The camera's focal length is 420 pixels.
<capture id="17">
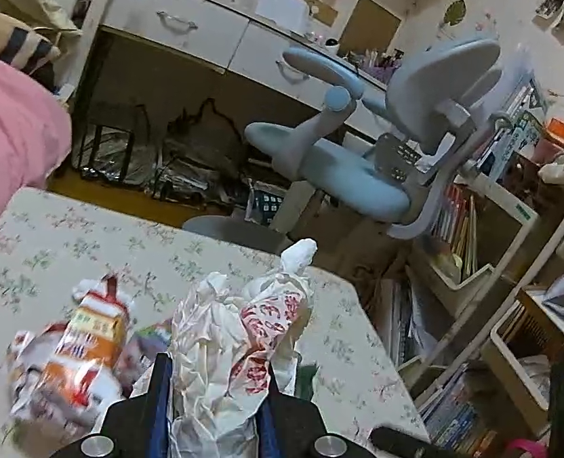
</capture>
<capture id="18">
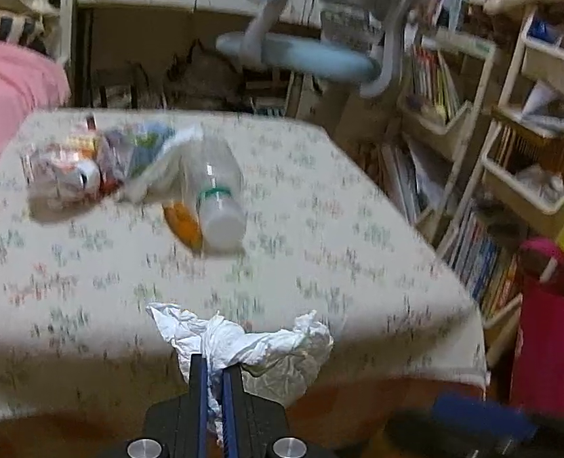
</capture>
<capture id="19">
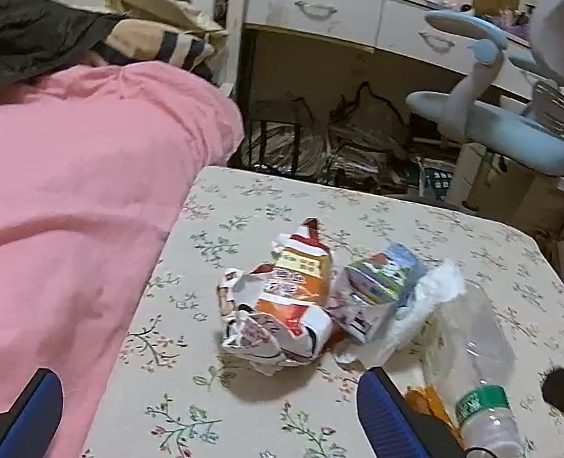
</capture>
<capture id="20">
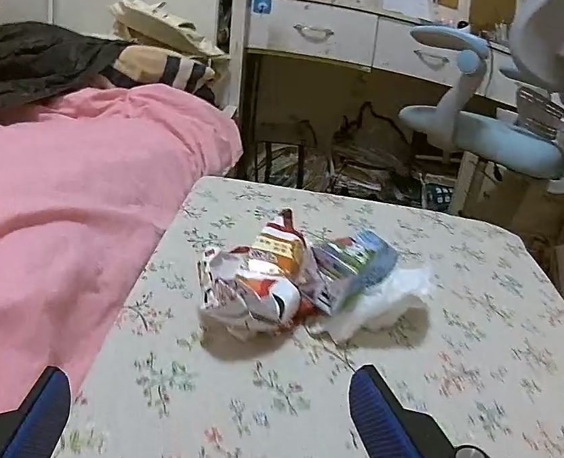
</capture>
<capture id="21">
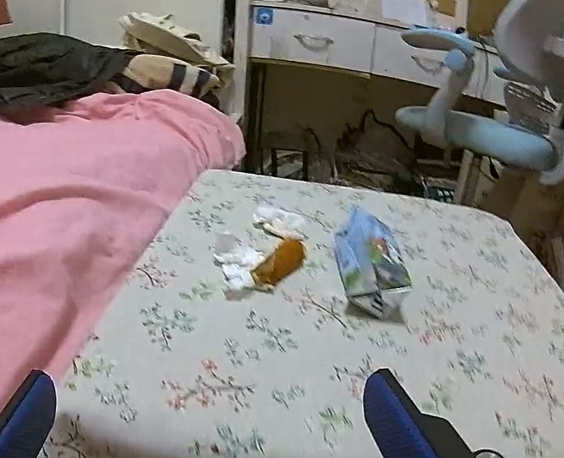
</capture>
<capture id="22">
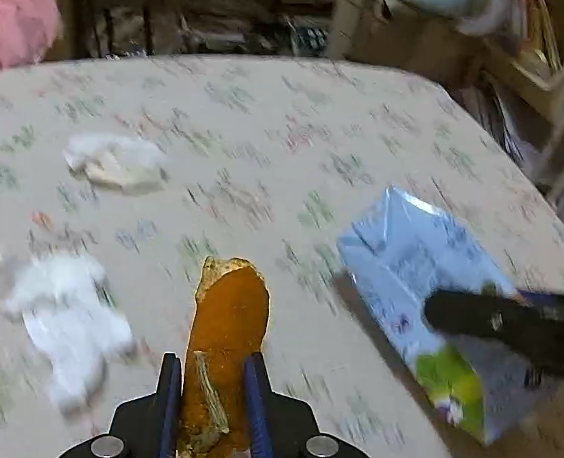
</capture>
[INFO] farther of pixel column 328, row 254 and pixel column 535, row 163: Pixel column 535, row 163.
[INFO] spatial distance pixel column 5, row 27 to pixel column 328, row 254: 45.0 cm.
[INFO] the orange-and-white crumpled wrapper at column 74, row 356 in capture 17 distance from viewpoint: 24.4 cm.
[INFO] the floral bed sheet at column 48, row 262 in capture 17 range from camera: 36.6 cm.
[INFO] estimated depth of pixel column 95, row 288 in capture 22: 17.9 cm.
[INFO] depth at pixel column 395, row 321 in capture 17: 113.8 cm.
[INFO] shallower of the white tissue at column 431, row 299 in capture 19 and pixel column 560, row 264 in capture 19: The white tissue at column 431, row 299 in capture 19.
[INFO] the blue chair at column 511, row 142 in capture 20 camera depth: 77.3 cm.
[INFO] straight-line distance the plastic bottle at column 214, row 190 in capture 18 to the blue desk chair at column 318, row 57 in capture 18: 67.6 cm.
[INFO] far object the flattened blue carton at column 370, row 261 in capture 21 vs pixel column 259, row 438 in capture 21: The flattened blue carton at column 370, row 261 in capture 21.
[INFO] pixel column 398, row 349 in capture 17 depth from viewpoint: 111.8 cm.
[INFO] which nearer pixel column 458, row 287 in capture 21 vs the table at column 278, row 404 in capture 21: The table at column 278, row 404 in capture 21.
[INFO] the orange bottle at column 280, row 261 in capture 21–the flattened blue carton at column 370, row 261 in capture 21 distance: 8.9 cm.
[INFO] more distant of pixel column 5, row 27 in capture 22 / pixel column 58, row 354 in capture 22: Pixel column 5, row 27 in capture 22.
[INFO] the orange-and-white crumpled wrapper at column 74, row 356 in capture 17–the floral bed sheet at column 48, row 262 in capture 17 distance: 16.2 cm.
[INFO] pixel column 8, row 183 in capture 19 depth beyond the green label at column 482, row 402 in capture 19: 6.5 cm.
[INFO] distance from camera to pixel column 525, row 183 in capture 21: 107.1 cm.
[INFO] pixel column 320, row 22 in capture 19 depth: 118.6 cm.
